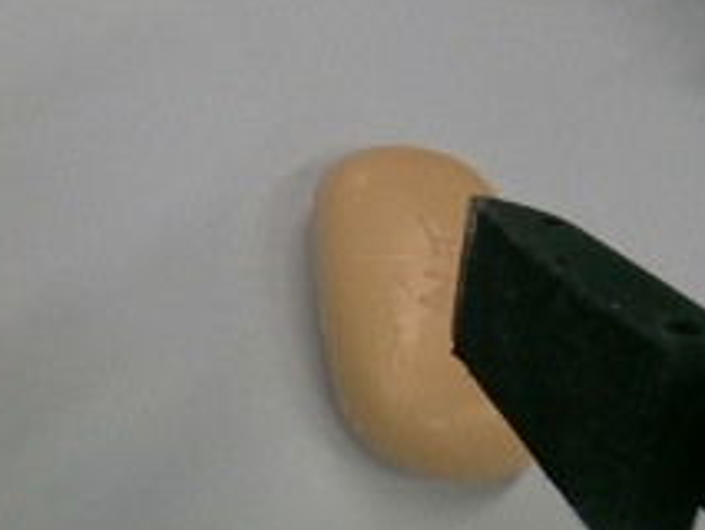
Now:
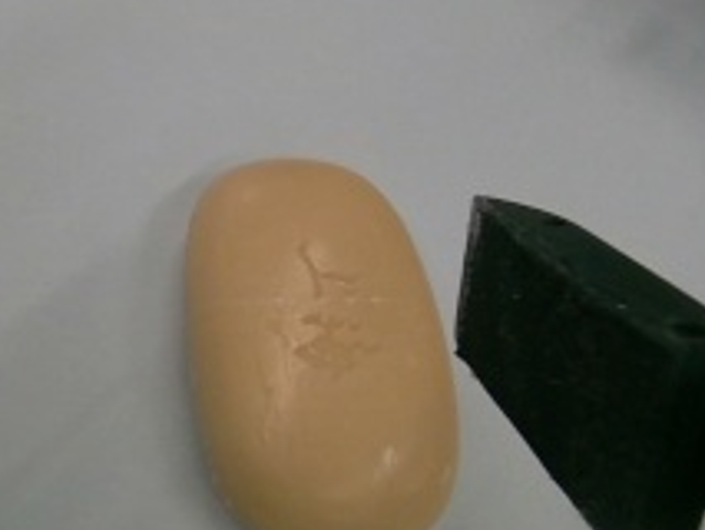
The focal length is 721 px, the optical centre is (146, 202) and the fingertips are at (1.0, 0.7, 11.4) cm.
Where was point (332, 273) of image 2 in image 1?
[447, 237]
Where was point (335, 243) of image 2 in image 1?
[447, 214]
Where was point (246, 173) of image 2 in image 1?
[361, 158]
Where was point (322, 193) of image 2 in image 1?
[434, 173]
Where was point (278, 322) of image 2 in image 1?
[402, 275]
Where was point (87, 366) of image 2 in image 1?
[224, 311]
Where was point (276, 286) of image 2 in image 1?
[399, 245]
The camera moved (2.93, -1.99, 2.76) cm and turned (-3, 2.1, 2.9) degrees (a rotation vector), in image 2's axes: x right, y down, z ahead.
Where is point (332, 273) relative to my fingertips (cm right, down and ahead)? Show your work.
Match in image 1: (447, 237)
Lens distortion: small
Corrected for the turn = (447, 237) rotated by (3, -2.1, -2.9) degrees = (417, 185)
Disparity in y = 185 − 273 = -88 px
Pixels from centre = 185 − 202 = -17 px
Depth = (focal length × move down − pixels from centre × move ahead) ÷ disparity = (721 × (-1.99) − (-17) × 2.76) ÷ (-88) = (-1434.79 − (-46.92)) ÷ (-88) = -1387.87 ÷ (-88) = 15.8 cm
Right of the camera = (x − centre x) × depth ÷ focal length = (332 − 146) × 15.8 ÷ 721 = 4.1 cm
Down from the camera = (y − centre y) × depth ÷ focal length = (273 − 202) × 15.8 ÷ 721 = 1.6 cm
Offset = (right, down, depth) − fingertips = (4.1, 1.6, 15.8) − (1.0, 0.7, 11.4) = (3.1, 0.9, 4.4) cm
Between the fingers? no
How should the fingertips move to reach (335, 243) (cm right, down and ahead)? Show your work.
Match in image 1: (447, 214)
Lens distortion: small
Corrected for the turn = (447, 214) rotated by (3, -2.1, -2.9) degrees = (416, 162)
Disparity in x = 416 − 335 = 81 px
Pixels from centre = 416 − 146 = 270 px
Depth = (focal length × move right − pixels from centre × move ahead) ÷ disparity = (721 × 2.93 − 270 × 2.76) ÷ 81 = (2112.53 − 745.2) ÷ 81 = 1367.33 ÷ 81 = 16.9 cm
Right of the camera = (x − centre x) × depth ÷ focal length = (335 − 146) × 16.9 ÷ 721 = 4.4 cm
Down from the camera = (y − centre y) × depth ÷ focal length = (243 − 202) × 16.9 ÷ 721 = 1.0 cm
Offset = (right, down, depth) − fingertips = (4.4, 1.0, 16.9) − (1.0, 0.7, 11.4) = (3.4, 0.3, 5.5) cm
Between the fingers? no
